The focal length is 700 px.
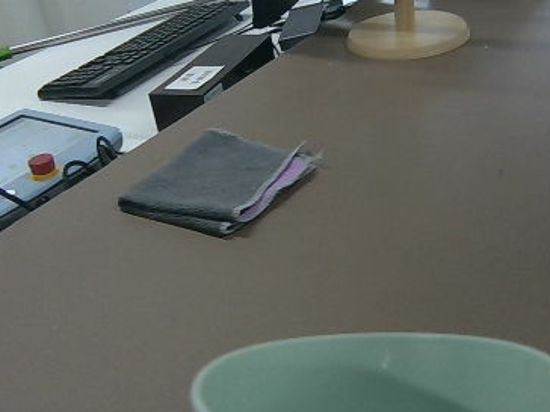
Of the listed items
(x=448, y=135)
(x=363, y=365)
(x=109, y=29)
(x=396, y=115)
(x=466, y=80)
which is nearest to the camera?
(x=363, y=365)

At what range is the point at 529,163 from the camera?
54.8 cm

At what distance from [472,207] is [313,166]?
0.15 m

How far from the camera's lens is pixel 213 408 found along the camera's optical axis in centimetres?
16.4

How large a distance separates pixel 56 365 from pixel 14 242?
0.17 metres

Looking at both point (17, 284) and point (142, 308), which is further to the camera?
point (17, 284)

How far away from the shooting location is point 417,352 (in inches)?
7.23

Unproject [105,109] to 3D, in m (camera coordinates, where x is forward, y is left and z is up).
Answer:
(1.044, 0.248, 0.142)

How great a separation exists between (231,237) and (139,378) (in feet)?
0.46

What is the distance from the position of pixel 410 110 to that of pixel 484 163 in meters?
0.13

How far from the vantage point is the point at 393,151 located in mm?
601

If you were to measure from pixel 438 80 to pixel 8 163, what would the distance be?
1.703 feet

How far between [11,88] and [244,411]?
1.15 meters

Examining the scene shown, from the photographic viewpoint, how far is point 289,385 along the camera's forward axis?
17.8 centimetres

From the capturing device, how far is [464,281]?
441 mm

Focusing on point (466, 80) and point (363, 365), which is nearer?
point (363, 365)

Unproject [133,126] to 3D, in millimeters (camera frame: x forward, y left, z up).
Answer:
(978, 193, 111)

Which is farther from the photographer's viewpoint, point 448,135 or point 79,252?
point 448,135

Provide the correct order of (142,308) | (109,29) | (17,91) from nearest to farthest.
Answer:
(142,308) → (17,91) → (109,29)

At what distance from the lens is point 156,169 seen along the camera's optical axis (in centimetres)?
64.4

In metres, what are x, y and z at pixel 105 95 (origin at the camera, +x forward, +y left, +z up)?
(1.091, 0.259, 0.170)

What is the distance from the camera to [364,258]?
47.8 centimetres

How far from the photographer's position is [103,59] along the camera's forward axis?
1197 millimetres
